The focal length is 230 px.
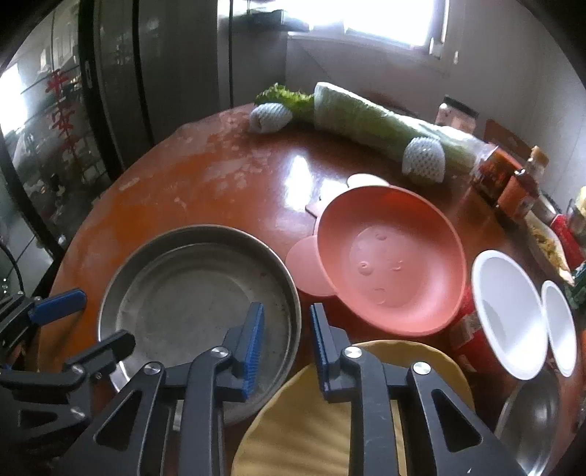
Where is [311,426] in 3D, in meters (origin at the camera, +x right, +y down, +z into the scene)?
(0.012, 0.097, 0.097)

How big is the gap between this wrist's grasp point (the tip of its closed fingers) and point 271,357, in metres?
0.03

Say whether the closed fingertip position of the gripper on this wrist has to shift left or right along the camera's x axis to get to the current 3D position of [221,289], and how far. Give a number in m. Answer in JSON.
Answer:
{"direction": "left", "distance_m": 0.048}

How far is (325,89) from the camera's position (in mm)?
288

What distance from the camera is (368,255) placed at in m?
0.19

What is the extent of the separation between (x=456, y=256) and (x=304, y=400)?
6.68 inches

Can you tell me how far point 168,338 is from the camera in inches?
5.01

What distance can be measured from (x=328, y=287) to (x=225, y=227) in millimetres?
82

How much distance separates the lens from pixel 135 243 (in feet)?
0.59

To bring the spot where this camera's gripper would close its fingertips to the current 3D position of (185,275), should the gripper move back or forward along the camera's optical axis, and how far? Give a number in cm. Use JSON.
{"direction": "forward", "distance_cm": 2.5}

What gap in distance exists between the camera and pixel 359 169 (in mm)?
282

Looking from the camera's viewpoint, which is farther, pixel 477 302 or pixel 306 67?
pixel 306 67

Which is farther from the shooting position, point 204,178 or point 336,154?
point 336,154

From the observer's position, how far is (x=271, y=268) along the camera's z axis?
0.483ft

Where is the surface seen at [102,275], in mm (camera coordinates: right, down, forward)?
(-171, 23, 153)

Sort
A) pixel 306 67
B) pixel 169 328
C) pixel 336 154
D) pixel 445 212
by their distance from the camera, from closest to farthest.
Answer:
pixel 169 328, pixel 445 212, pixel 336 154, pixel 306 67

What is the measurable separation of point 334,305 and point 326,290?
1.21 inches

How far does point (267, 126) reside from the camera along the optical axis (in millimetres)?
319

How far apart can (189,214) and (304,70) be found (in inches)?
50.38

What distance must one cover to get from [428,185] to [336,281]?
21.9cm

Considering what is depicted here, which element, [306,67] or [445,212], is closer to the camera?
[445,212]

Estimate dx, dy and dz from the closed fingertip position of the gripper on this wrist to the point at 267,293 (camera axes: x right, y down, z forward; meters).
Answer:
(-0.015, -0.009, 0.017)

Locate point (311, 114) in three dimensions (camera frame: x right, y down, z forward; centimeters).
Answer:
(3.7, -22.6, 32.7)

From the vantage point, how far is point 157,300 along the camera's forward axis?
5.58 inches

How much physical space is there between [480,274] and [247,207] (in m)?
0.21

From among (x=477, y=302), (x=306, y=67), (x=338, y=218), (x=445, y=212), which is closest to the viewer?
(x=477, y=302)

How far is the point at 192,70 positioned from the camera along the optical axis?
58.9 centimetres
